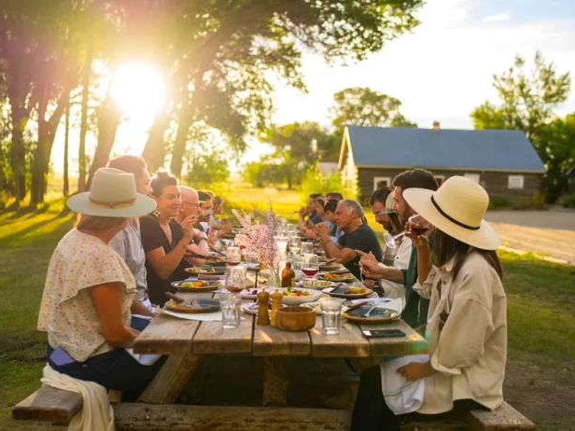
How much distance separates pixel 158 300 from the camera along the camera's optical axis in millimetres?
5540

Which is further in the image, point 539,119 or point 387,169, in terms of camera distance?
point 539,119

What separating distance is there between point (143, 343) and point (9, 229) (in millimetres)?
17256

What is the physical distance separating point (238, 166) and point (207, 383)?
25.4 metres

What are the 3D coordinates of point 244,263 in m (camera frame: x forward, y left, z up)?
(6.28, 0.44, -0.48)

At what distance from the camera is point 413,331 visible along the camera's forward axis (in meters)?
3.50

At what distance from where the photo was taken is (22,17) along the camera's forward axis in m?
21.5

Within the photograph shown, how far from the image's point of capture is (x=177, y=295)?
4.53 meters

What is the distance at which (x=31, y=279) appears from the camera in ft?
34.9

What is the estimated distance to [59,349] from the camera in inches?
137

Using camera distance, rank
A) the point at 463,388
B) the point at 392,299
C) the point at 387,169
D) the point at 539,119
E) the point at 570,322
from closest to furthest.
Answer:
the point at 463,388
the point at 392,299
the point at 570,322
the point at 387,169
the point at 539,119

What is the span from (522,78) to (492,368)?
209ft

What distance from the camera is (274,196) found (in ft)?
182

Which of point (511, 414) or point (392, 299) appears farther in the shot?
point (392, 299)

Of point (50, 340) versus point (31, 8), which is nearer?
point (50, 340)

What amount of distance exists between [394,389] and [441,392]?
0.24 metres

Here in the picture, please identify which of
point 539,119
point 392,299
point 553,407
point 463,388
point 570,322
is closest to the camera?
point 463,388

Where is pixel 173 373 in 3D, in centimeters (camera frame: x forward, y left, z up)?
(386, 71, -98)

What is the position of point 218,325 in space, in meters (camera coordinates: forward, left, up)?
(3.54, 0.39, -0.62)

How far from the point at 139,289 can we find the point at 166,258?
15.5 inches

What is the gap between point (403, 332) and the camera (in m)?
3.45

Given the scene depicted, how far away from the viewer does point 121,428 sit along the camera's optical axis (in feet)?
11.1

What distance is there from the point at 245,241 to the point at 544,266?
9.52 meters
